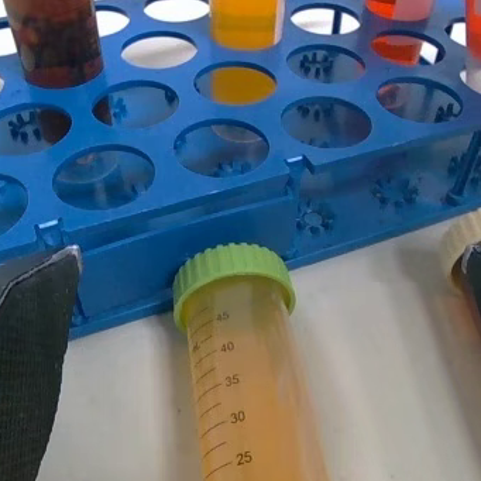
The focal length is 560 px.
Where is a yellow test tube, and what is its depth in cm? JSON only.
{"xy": [257, 442], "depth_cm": 12.1}
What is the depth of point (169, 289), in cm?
17.4
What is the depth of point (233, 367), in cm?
13.5
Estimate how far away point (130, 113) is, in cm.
19.4
